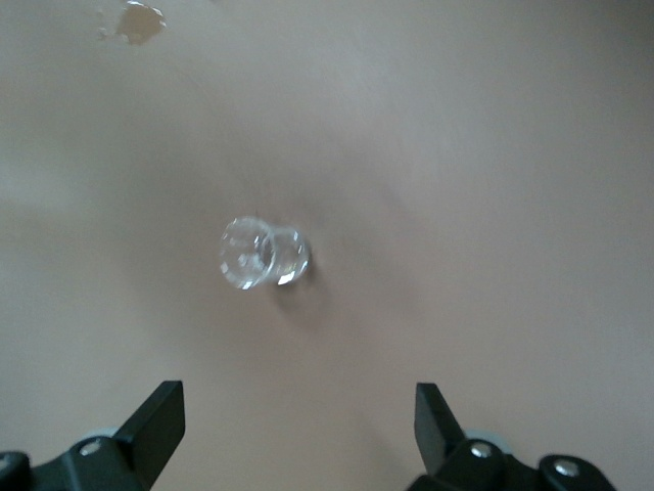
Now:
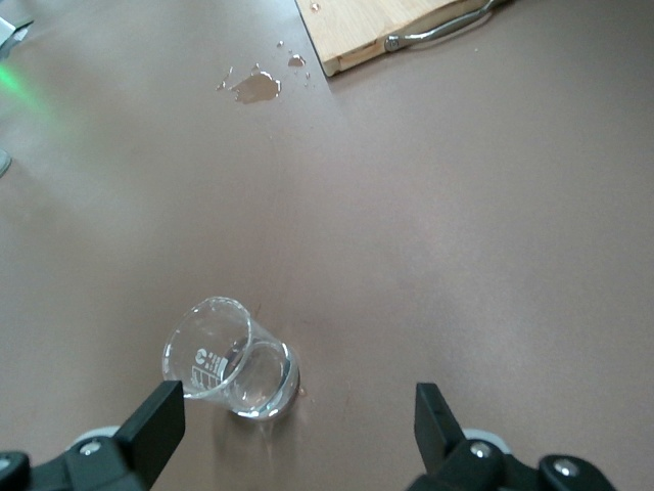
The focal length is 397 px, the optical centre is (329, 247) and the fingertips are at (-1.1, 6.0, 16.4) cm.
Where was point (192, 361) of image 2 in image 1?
[239, 266]
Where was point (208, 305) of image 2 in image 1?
[230, 229]
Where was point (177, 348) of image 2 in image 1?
[228, 263]
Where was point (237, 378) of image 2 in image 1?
[274, 263]
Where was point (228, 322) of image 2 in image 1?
[248, 233]
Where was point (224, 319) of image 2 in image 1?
[245, 232]
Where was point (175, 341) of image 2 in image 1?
[225, 259]
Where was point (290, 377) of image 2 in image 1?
[302, 246]
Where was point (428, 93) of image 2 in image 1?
out of view
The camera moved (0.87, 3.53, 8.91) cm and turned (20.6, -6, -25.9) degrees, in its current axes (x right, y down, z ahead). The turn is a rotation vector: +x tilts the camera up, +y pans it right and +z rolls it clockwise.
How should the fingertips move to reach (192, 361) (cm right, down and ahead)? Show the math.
In image 1: (239, 266)
Lens distortion: small
With the camera's turn undone = (239, 266) rotated by (-20.6, 6, 25.9) degrees = (244, 376)
Parallax in x = 244 - 192 = 52 px
Pixels from centre = 244 - 329 = -85 px
Depth = (focal length · move right - pixels from centre · move ahead) / parallax = (397 · 0.87 - (-85) · 8.91) / 52 = (345.39 - (-757.35)) / 52 = 1102.74 / 52 = 21.2 cm
Right of the camera = (x - centre x) · depth / focal length = (192 - 329) · 21.2 / 397 = -7.3 cm
Down from the camera = (y - centre y) · depth / focal length = (361 - 247) · 21.2 / 397 = 6.1 cm
Offset = (right, down, depth) - fingertips = (-7.3, 6.1, 21.2) - (-1.1, 6.0, 16.4) = (-6.2, 0.1, 4.8) cm
Between the fingers? no
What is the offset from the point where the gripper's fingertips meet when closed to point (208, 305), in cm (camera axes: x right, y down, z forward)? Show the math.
In image 1: (230, 229)
Lens distortion: small
With the camera's turn undone = (230, 229) rotated by (-20.6, 6, 25.9) degrees = (256, 336)
Parallax in x = 256 - 208 = 48 px
Pixels from centre = 256 - 329 = -73 px
Depth = (focal length · move right - pixels from centre · move ahead) / parallax = (397 · 0.87 - (-73) · 8.91) / 48 = (345.39 - (-650.43)) / 48 = 995.82 / 48 = 20.7 cm
Right of the camera = (x - centre x) · depth / focal length = (208 - 329) · 20.7 / 397 = -6.3 cm
Down from the camera = (y - centre y) · depth / focal length = (305 - 247) · 20.7 / 397 = 3.0 cm
Offset = (right, down, depth) - fingertips = (-6.3, 3.0, 20.7) - (-1.1, 6.0, 16.4) = (-5.2, -3.0, 4.3) cm
Between the fingers? no
